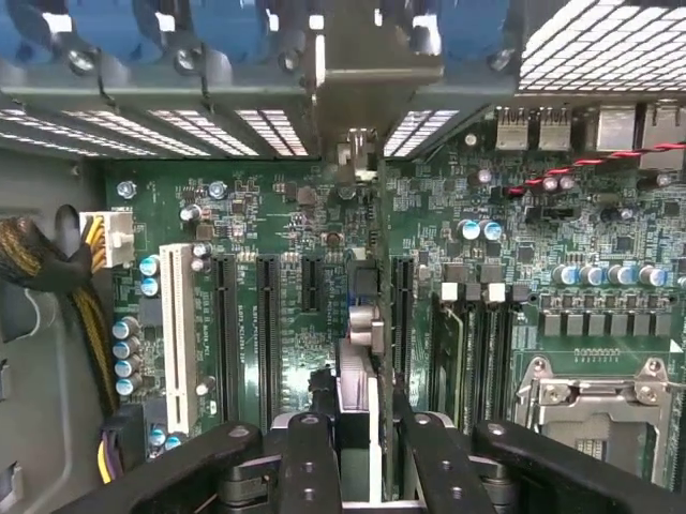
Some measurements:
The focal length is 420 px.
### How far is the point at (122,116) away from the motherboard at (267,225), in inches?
3.8

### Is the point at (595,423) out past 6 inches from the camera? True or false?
true

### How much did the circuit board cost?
Can't tell from the photo

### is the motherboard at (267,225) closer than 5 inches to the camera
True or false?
false

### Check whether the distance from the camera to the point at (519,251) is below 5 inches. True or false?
false

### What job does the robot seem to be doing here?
Working on a computer's insides

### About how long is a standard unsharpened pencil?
A standard unsharpened pencil is about 19 centimetres long.

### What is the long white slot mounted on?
The green circuit board

